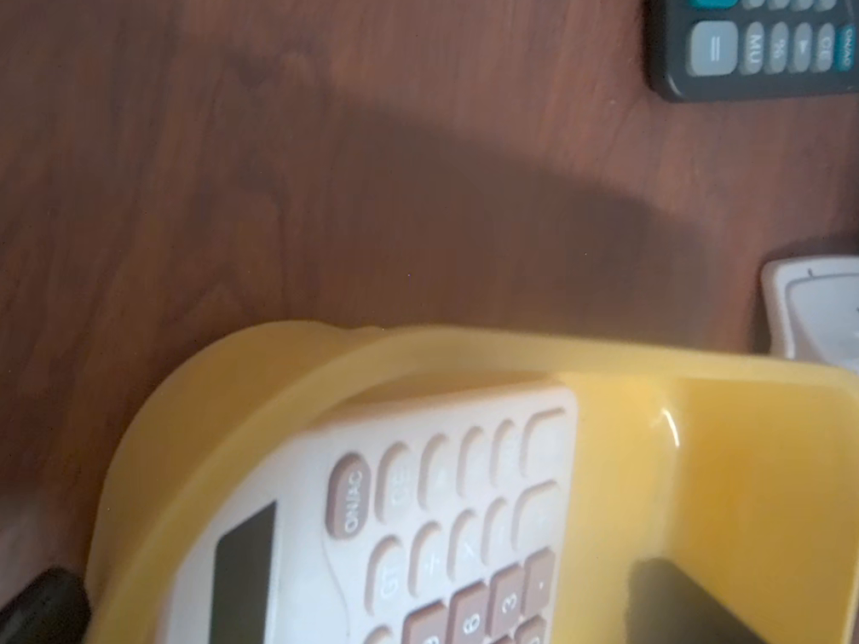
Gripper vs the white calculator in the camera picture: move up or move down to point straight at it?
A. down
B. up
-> A.
